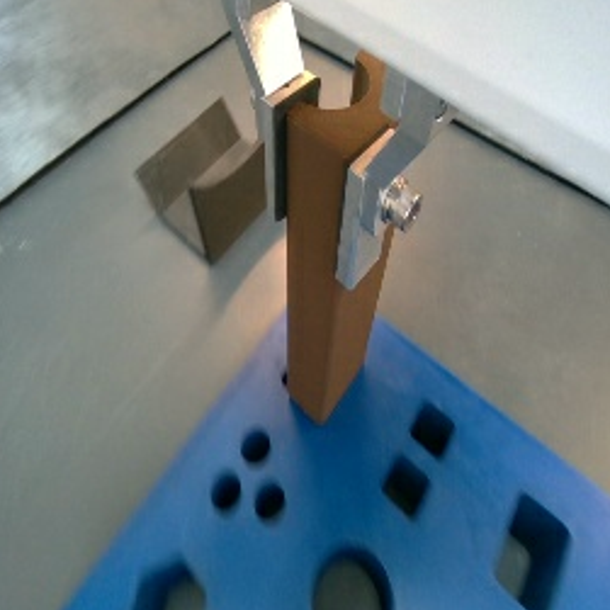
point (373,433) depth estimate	23.7 cm.
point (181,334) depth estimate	33.1 cm.
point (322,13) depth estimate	8.5 cm.
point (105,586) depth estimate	20.2 cm.
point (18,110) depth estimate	41.1 cm.
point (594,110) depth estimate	6.3 cm.
